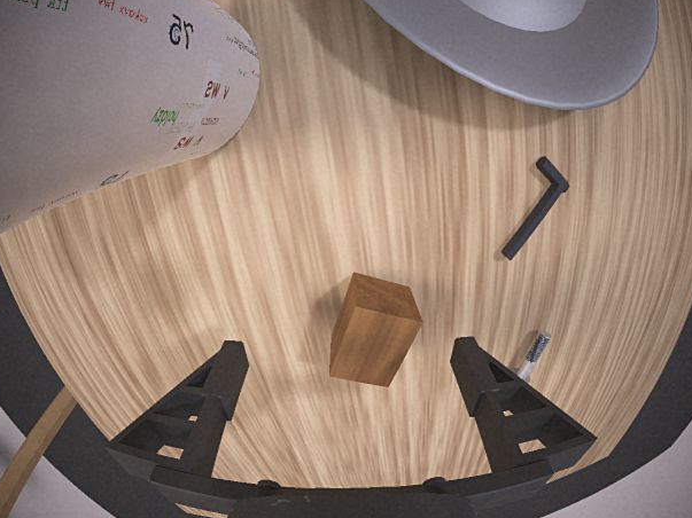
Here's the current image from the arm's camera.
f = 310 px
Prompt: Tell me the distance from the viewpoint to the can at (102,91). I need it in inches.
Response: 1.3 in

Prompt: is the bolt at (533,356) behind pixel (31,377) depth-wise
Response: Nope

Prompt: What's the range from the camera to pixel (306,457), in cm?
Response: 21.0 cm

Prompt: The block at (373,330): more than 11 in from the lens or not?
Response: Nope

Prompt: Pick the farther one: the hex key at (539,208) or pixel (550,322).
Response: Pixel (550,322)

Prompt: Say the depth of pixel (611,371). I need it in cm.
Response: 18.5 cm

